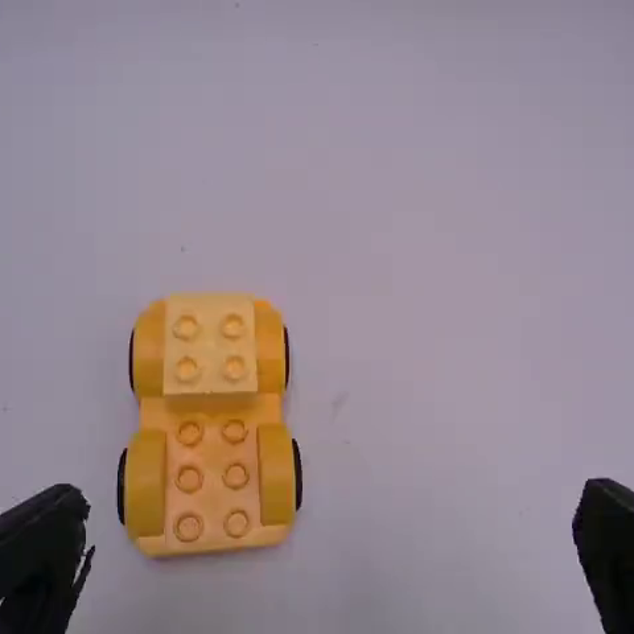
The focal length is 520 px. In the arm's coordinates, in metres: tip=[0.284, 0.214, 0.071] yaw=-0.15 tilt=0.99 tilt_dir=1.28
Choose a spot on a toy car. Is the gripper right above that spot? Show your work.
Toy car: at (225, 410)
Spot straight below the gripper: (277, 565)
Offset right in the image ~ -0.023 m
Offset up in the image ~ 0.050 m
Image right, in the arm's axes = (cos(yaw), sin(yaw)) = (cos(-0.15), sin(-0.15)) = (0.989, -0.149)
Image up, in the arm's axes = (-sin(yaw), cos(yaw)) = (0.149, 0.989)
Move = offset right * image right + offset up * image up = -0.023 * (0.989, -0.149) + 0.050 * (0.149, 0.989) = (-0.015, 0.053) m
New position = tip + move = (0.284, 0.214) + (-0.015, 0.053) = (0.269, 0.267) m
Distance to move = sqrt((-0.015)**2 + 0.053**2) = 0.055 m
Lined up (within 0.02 m)? 0.055 >= 0.02, so no
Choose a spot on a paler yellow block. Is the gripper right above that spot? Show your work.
Paler yellow block: at (210, 345)
Spot straight below the gripper: (277, 565)
Offset right in the image ~ -0.029 m
Offset up in the image ~ 0.067 m
Image right, in the arm's axes = (cos(yaw), sin(yaw)) = (cos(-0.15), sin(-0.15)) = (0.989, -0.149)
Image up, in the arm's axes = (-sin(yaw), cos(yaw)) = (0.149, 0.989)
Move = offset right * image right + offset up * image up = -0.029 * (0.989, -0.149) + 0.067 * (0.149, 0.989) = (-0.019, 0.071) m
New position = tip + move = (0.284, 0.214) + (-0.019, 0.071) = (0.265, 0.285) m
Distance to move = sqrt((-0.019)**2 + 0.071**2) = 0.073 m
Lined up (within 0.02 m)? 0.073 >= 0.02, so no
